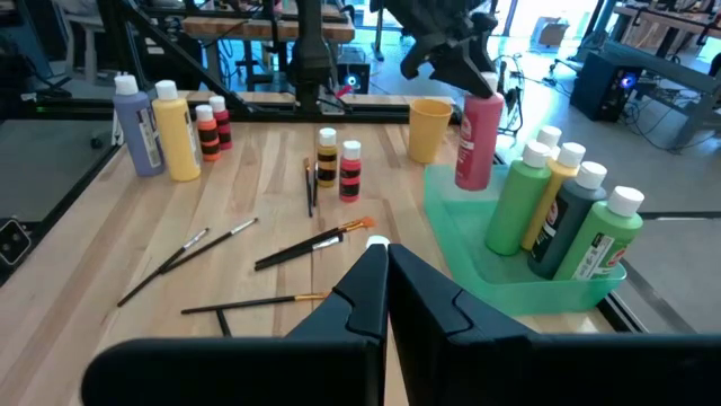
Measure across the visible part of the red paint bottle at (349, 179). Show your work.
Physical size ~ 10.0 cm
Endpoints: (348, 202), (352, 141)
Apparent size = sqrt((352 - 348)**2 + (202 - 141)**2) = 61 px
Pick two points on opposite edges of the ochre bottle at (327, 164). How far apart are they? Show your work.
Physical size ~ 10.0 cm
Endpoints: (327, 128), (327, 186)
Apparent size = 186 - 128 = 58 px
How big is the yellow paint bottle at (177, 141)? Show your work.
Physical size ~ 16.1 cm
Endpoints: (163, 80), (187, 180)
Apparent size = sqrt((187 - 163)**2 + (180 - 80)**2) = 103 px
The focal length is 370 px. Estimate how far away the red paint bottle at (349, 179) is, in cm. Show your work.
Distance = focal length * physical size / apparent size = 370 * 10.0 / 61 = 60.7 cm
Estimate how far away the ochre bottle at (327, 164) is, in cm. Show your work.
Distance = focal length * physical size / apparent size = 370 * 10.0 / 58 = 63.8 cm
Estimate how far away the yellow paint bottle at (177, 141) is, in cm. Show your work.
Distance = focal length * physical size / apparent size = 370 * 16.1 / 103 = 57.8 cm
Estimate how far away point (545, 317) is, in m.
0.435
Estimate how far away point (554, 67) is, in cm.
383.7
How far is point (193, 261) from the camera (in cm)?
47.0
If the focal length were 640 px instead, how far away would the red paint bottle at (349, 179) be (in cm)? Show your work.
Distance = focal length * physical size / apparent size = 640 * 10.0 / 61 = 104.9 cm
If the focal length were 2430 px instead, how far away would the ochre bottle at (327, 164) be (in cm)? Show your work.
Distance = focal length * physical size / apparent size = 2430 * 10.0 / 58 = 419.0 cm
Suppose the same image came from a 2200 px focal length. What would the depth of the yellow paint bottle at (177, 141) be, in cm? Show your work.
Distance = focal length * physical size / apparent size = 2200 * 16.1 / 103 = 343.9 cm
